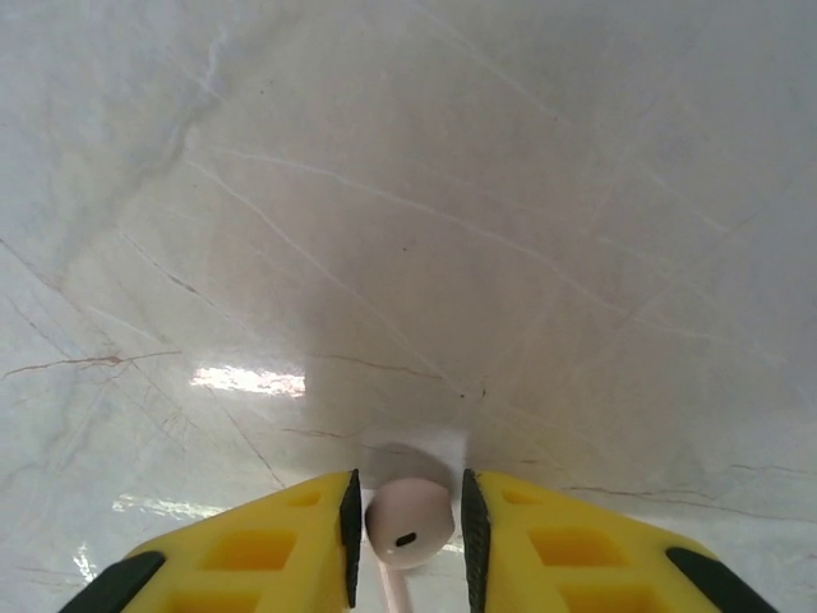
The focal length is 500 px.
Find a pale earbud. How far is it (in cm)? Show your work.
Position in the image: (410, 517)
Edge pixels: (366, 530), (452, 515)
Size in pixels = sqrt((452 - 366)^2 + (530 - 515)^2) = 87 px
Real size: about 1.6 cm
Depth = focal length * real size / size in pixels = 500 * 1.6 / 87 = 9.2 cm
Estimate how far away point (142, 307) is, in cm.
9.0
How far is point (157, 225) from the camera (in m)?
0.083
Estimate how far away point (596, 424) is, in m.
0.086
